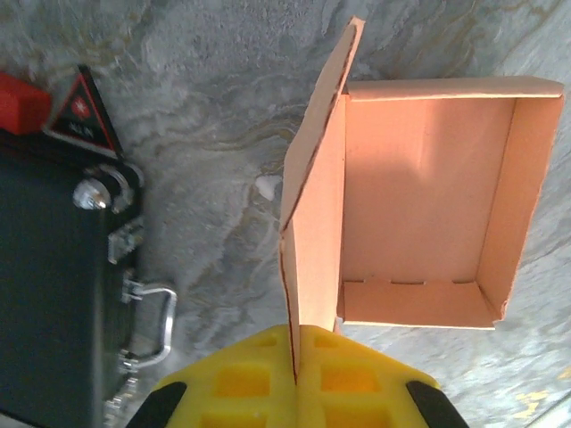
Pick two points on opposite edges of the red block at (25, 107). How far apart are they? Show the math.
True size ~ 4.0 cm
Opposite edges: (25, 82), (25, 133)
Size in the image = 133 - 82 = 51 px
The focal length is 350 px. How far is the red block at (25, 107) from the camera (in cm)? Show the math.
Depth = focal length * true size / size in the image = 350 * 4.0 / 51 = 27.5 cm
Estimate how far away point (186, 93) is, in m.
0.251
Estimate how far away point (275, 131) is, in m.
0.248
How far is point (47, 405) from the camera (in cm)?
33.2
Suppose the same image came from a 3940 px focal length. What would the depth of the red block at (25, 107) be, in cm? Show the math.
Depth = focal length * true size / size in the image = 3940 * 4.0 / 51 = 309.0 cm
